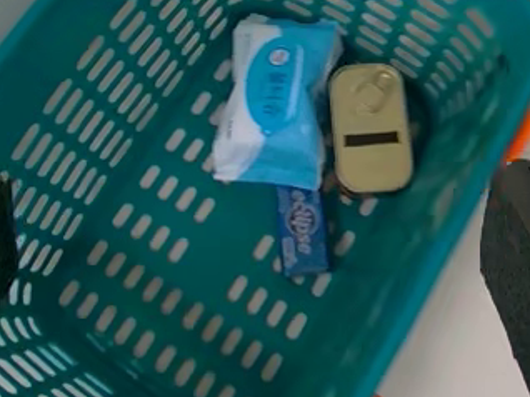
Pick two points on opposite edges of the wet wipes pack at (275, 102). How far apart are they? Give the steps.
Actual size ≈ 12.7 cm
Endpoints: (264, 182), (288, 22)
Apparent size = sqrt((288 - 264)^2 + (182 - 22)^2) = 162 px
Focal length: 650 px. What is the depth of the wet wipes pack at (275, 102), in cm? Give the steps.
Depth = focal length * actual size / apparent size = 650 * 12.7 / 162 = 51.0 cm
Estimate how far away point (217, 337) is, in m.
0.496
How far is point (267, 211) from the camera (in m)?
0.523
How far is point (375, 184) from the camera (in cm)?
48.4
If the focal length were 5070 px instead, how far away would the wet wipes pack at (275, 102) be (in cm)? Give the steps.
Depth = focal length * actual size / apparent size = 5070 * 12.7 / 162 = 397.5 cm
